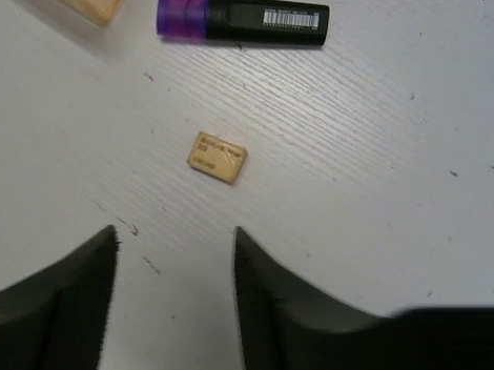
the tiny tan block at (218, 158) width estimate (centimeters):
2.3
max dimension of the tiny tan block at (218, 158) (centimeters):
3.2
